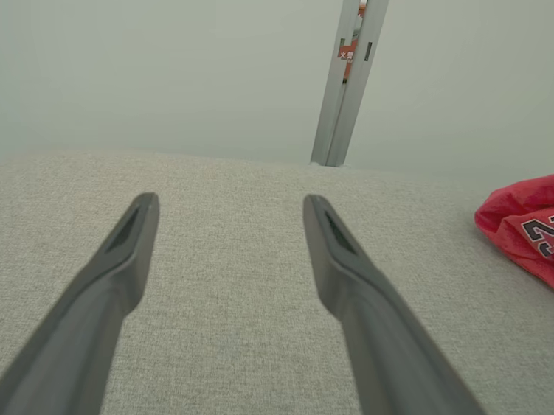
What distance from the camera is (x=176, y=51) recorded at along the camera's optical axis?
663mm

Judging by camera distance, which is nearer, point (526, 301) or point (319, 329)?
point (319, 329)

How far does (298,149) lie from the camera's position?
80.3cm

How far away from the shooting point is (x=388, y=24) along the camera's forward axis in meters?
0.685

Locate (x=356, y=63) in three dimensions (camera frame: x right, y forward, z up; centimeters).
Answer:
(15.3, 71.9, 28.3)

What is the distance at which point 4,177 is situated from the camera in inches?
14.72

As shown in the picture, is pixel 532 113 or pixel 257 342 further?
pixel 532 113

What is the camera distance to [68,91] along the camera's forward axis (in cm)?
67.7

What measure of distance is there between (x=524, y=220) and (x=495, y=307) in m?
0.081

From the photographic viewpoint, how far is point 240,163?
0.468m

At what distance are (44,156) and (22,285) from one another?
251 millimetres

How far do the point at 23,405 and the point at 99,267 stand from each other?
0.099ft

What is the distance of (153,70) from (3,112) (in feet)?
1.156

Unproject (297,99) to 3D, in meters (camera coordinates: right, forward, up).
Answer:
(0.041, 0.744, 0.222)

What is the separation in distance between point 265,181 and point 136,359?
0.848 ft

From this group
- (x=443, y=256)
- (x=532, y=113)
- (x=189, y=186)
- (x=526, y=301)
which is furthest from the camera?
(x=532, y=113)

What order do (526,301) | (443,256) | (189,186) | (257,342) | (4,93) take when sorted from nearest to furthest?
(257,342) < (526,301) < (443,256) < (189,186) < (4,93)

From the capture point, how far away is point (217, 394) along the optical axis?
0.210 meters

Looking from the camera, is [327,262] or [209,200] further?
[209,200]

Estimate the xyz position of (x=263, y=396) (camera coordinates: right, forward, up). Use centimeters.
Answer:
(-0.8, 21.6, -11.0)

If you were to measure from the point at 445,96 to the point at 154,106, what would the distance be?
59.3 centimetres

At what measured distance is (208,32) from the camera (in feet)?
2.143

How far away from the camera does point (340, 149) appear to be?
32.09 inches
